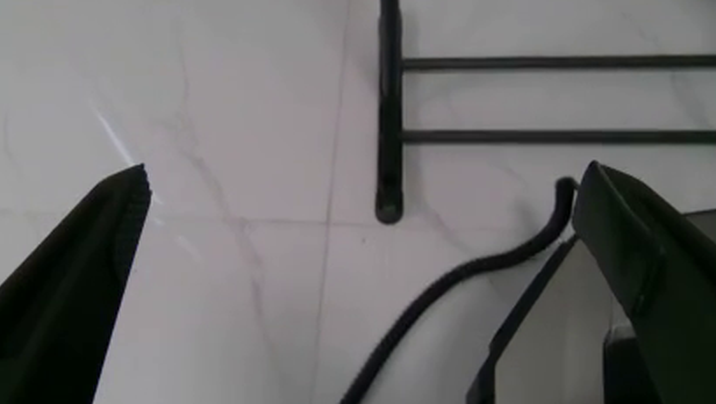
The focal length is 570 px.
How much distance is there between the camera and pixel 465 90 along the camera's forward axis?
931mm

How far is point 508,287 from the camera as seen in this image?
0.780m

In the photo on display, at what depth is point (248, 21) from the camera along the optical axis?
1025 millimetres

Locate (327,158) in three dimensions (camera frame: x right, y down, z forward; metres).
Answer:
(-0.048, -0.066, 0.884)

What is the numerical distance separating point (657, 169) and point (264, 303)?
594 mm

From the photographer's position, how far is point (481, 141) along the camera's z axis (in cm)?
88.4

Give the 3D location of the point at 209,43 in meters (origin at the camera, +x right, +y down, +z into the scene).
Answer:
(-0.266, -0.285, 1.006)

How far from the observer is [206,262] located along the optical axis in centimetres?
80.9

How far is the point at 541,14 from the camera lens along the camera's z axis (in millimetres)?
1003

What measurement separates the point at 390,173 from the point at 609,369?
419 mm

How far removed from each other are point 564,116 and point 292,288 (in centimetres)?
49.2

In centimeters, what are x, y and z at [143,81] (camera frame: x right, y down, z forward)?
(-37.5, -21.0, 97.1)

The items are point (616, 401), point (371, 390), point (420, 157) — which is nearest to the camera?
point (616, 401)

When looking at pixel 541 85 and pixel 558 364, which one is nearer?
pixel 558 364

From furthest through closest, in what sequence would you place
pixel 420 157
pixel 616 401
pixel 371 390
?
pixel 420 157 > pixel 371 390 > pixel 616 401

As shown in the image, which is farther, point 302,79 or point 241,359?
point 302,79

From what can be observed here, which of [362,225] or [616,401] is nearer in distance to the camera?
[616,401]

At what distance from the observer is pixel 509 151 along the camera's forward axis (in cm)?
87.6

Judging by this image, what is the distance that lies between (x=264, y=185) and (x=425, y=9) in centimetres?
43.8

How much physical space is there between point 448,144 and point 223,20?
477mm

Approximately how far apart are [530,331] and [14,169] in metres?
0.826

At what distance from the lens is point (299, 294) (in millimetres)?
782

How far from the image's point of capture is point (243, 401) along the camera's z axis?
0.719m
